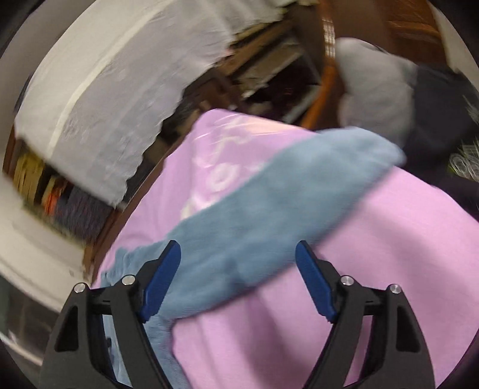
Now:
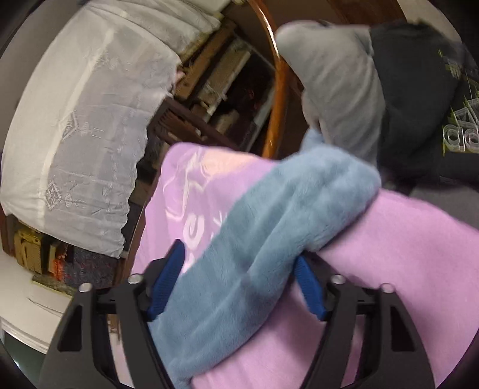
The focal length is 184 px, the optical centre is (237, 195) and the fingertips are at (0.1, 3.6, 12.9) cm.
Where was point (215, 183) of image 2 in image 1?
[257, 139]
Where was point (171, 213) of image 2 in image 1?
[198, 162]
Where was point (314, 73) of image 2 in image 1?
[360, 82]
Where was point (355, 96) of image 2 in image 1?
[390, 109]
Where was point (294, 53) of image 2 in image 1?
[347, 61]
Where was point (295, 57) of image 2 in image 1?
[347, 64]
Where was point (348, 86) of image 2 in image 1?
[386, 101]
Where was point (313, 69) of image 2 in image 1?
[360, 79]
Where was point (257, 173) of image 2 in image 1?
[303, 135]
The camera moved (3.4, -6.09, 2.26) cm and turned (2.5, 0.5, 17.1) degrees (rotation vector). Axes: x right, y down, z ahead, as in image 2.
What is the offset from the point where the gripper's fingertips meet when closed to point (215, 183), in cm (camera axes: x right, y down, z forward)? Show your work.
Same point in image 1: (257, 139)
Lens distortion: small
Without the rotation = (257, 139) rotated by (-2.5, -0.5, -17.1) degrees = (239, 144)
Disparity in y = 144 - 183 = -39 px
Pixels from centre = 144 - 195 = -51 px
Depth = (focal length · move down - pixels from centre · move ahead) / disparity = (184 · (-6.09) - (-51) · 2.26) / (-39) = (-1120.56 - (-115.26)) / (-39) = -1005.3 / (-39) = 25.8 cm
Right of the camera = (x - centre x) · depth / focal length = (215 - 237) · 25.8 / 184 = -3.1 cm
Down from the camera = (y - centre y) · depth / focal length = (183 - 195) · 25.8 / 184 = -1.7 cm
From the fingertips = (right, down, depth) - fingertips = (-3.1, -1.7, 25.8) - (0.1, 3.6, 12.9) = (-3.2, -5.3, 12.9) cm
Between the fingers? no
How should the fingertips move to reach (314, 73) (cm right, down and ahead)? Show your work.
Same point in image 1: (360, 82)
Lens distortion: too large to triangulate
Depth ≈ 19.4 cm
Right of the camera ≈ 10.5 cm
Down from the camera ≈ -16.6 cm
From the fingertips = (right, down, depth) - fingertips = (10.5, -16.6, 19.4) - (0.1, 3.6, 12.9) = (10.4, -20.2, 6.5) cm
Between the fingers? no
